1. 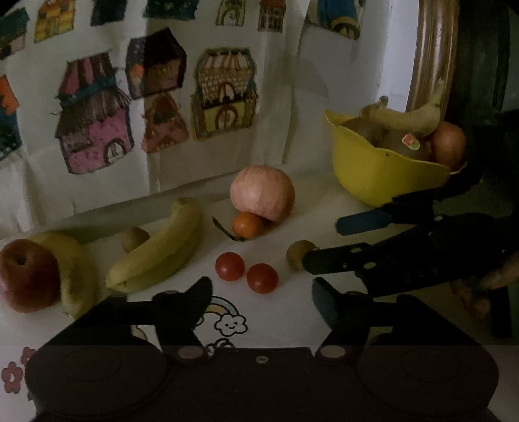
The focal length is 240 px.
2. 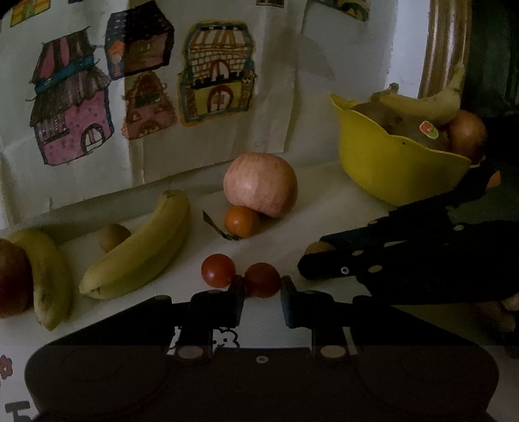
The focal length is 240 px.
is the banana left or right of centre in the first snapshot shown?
left
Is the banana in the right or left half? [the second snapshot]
left
